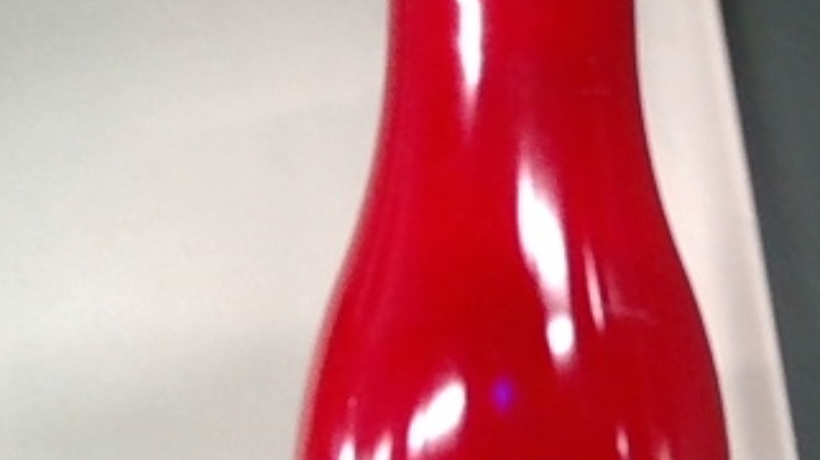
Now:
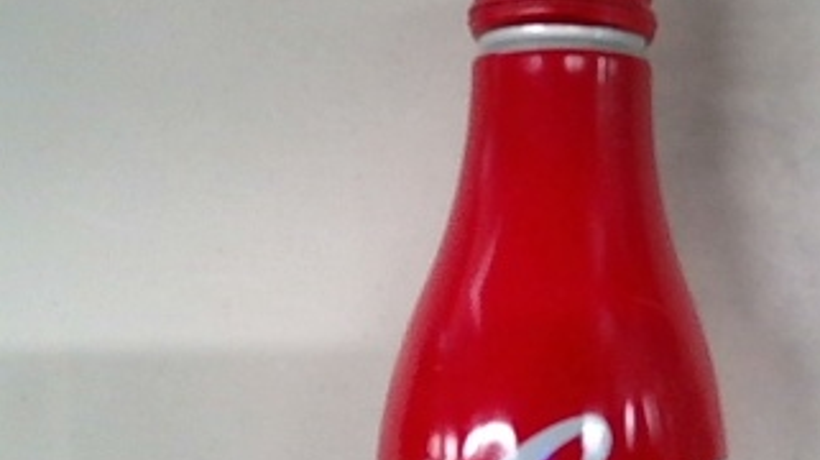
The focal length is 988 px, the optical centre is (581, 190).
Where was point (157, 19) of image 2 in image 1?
out of view
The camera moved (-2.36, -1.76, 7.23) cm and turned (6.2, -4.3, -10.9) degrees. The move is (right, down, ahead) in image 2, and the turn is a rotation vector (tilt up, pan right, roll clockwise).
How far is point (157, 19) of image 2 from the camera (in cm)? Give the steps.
Match in image 1: out of view, so can't triangulate
Depth: about 18.9 cm
